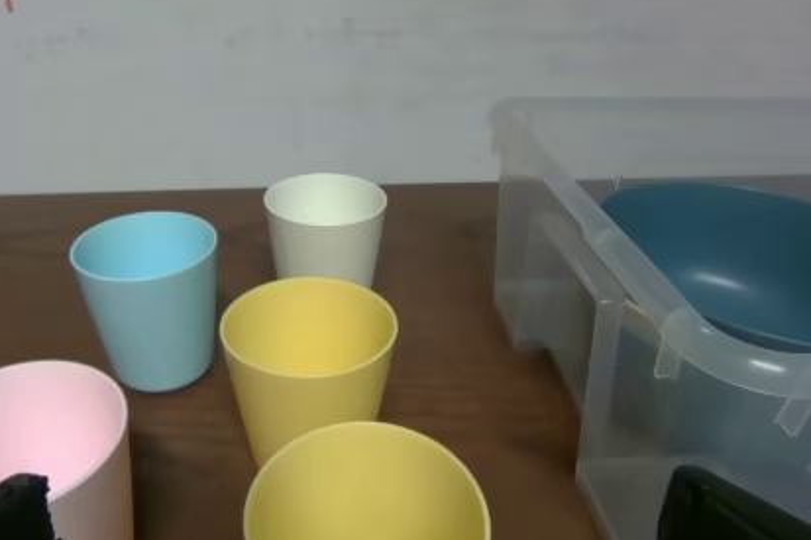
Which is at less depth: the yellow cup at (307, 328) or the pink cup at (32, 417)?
pink cup
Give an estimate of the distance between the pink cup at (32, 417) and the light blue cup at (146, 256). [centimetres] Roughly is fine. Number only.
13
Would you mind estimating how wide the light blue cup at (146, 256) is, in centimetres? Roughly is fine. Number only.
7
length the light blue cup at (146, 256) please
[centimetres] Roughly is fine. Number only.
10
